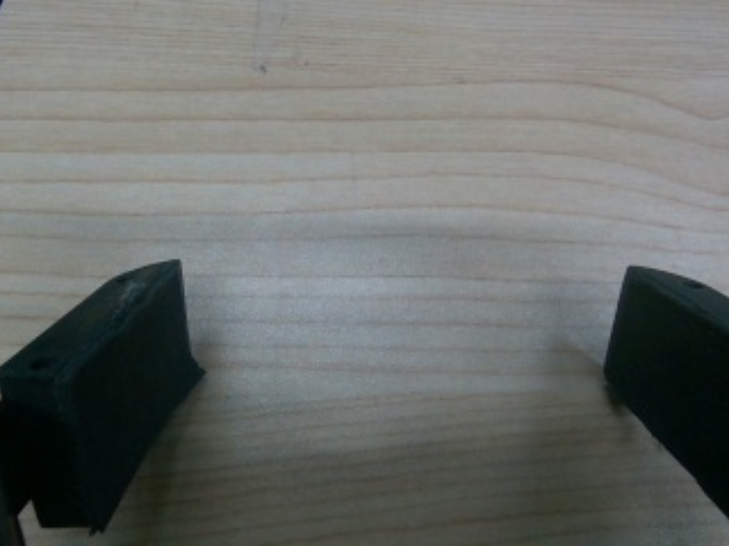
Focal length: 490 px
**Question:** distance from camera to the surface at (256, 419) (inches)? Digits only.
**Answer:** 3.6

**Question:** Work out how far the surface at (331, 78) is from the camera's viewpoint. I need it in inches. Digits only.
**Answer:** 5.2

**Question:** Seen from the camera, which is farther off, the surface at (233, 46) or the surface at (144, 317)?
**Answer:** surface at (233, 46)

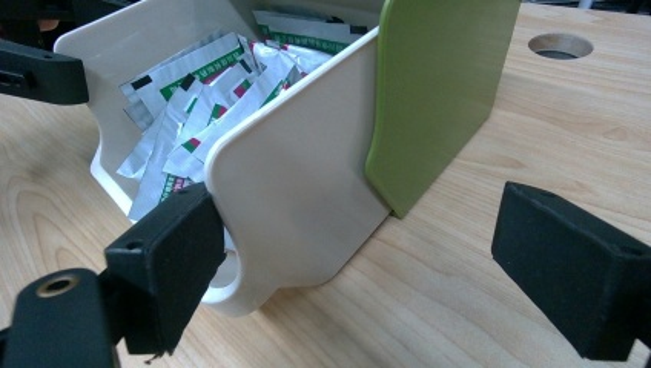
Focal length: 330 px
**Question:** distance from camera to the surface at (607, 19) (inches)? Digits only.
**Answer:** 12.5

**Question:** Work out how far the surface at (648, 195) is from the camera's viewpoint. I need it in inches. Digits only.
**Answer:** 7.2

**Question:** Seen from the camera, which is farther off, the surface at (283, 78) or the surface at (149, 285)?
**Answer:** surface at (283, 78)

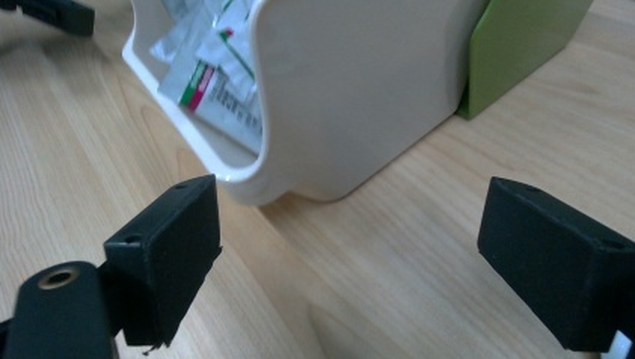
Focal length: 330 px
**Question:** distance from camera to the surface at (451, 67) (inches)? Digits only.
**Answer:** 6.3

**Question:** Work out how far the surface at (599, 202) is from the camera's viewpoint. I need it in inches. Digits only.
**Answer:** 6.4

